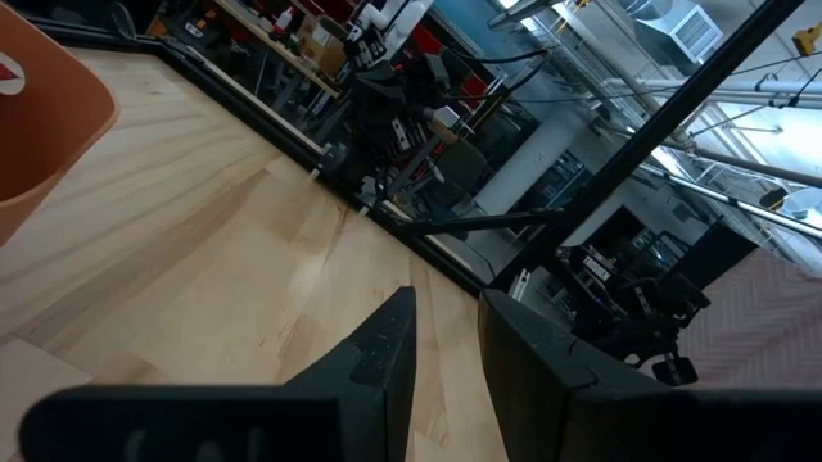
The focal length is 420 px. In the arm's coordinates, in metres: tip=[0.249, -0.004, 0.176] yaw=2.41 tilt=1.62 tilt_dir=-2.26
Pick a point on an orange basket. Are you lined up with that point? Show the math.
Orange basket: pixel (58, 116)
Going straight down, the gripper lands: below the picture
Gap right in the picture ≈ -0.188 m
Gap up in the picture ≈ 0.135 m
Picture right, in the arm's axes = (cos(yaw), sin(yaw)) = (cos(2.41), sin(2.41)) = (-0.744, 0.668)
Picture up, in the arm's axes = (-sin(yaw), cos(yaw)) = (-0.668, -0.744)
Move = gap right × picture right + gap up × picture up = -0.188 × (-0.744, 0.668) + 0.135 × (-0.668, -0.744) = (0.050, -0.226) m
New position = tip + move = (0.249, -0.004) + (0.050, -0.226) = (0.299, -0.230) m
Distance to move = √(0.050² + (-0.226)²) = 0.231 m
Lined up (within 0.02 m)? 0.231 ≥ 0.02, so no
